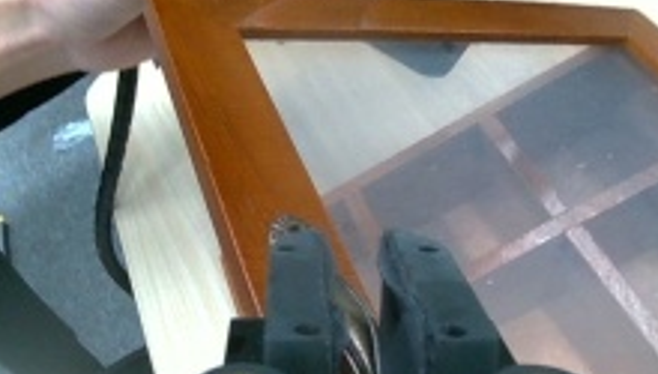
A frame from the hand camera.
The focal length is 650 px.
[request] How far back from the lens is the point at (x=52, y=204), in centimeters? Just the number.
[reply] 156.8
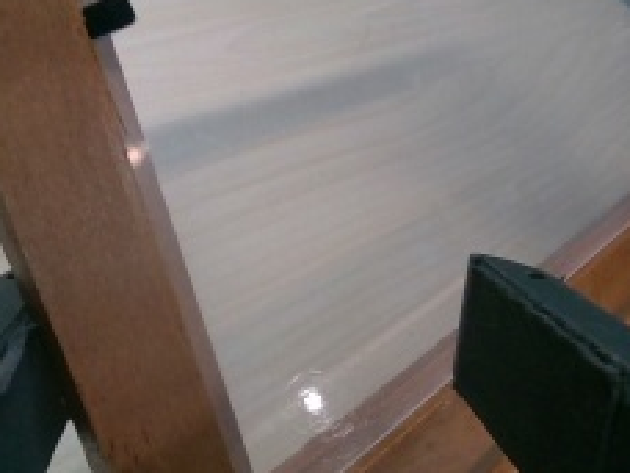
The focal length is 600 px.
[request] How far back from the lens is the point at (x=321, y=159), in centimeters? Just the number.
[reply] 24.7
